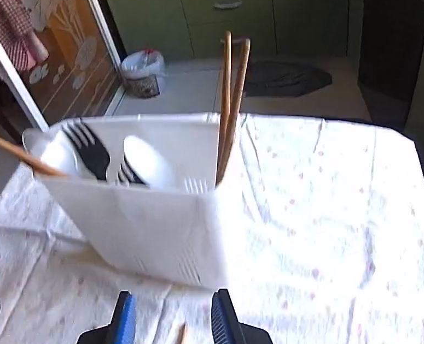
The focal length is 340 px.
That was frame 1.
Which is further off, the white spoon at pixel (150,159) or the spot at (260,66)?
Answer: The spot at (260,66).
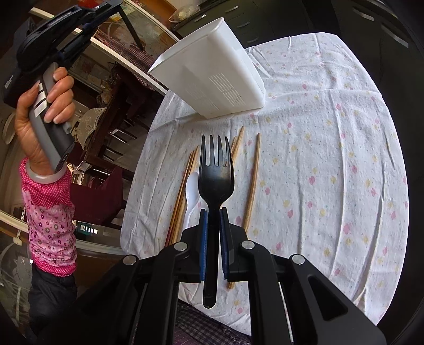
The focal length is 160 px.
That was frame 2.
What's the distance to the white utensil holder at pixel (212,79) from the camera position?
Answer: About 21.7 centimeters.
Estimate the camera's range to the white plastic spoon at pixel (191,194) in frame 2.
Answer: About 28.6 centimeters.
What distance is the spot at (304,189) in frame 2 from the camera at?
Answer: About 17.7 centimeters.
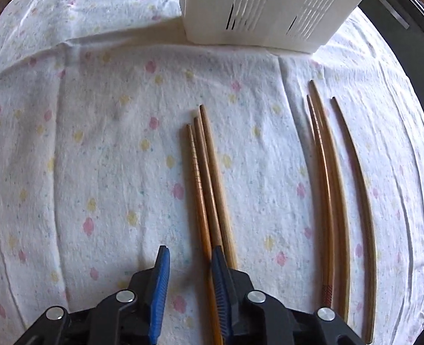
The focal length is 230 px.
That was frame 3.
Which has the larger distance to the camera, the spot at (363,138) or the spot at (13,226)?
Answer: The spot at (363,138).
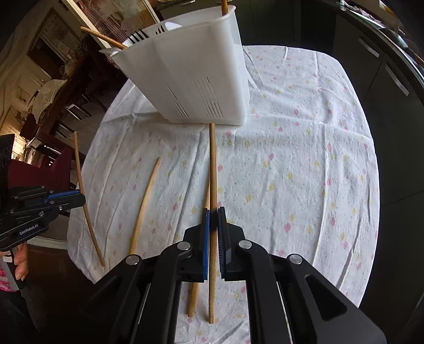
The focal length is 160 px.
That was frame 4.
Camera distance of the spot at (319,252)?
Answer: About 14.4 centimeters.
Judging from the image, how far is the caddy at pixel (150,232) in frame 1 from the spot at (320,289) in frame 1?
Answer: About 17.2 centimeters.
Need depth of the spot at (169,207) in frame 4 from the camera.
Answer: About 22.0 centimeters.
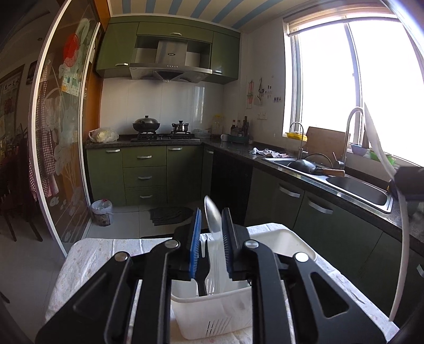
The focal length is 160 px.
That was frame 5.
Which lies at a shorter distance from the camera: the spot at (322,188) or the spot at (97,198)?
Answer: The spot at (322,188).
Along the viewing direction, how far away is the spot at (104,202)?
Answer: About 147.7 centimeters.
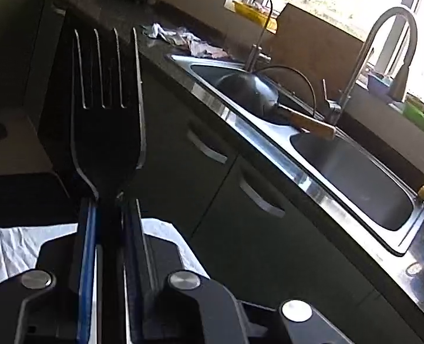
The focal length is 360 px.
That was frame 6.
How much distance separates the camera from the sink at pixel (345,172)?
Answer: About 105.3 centimeters.
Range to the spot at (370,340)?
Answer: About 59.9 centimeters.
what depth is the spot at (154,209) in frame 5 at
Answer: About 182.3 centimeters.
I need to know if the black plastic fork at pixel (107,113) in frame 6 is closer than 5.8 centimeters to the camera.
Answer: No.
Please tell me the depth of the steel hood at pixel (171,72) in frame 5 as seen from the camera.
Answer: About 158.8 centimeters.
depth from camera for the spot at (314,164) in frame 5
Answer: About 87.5 centimeters.
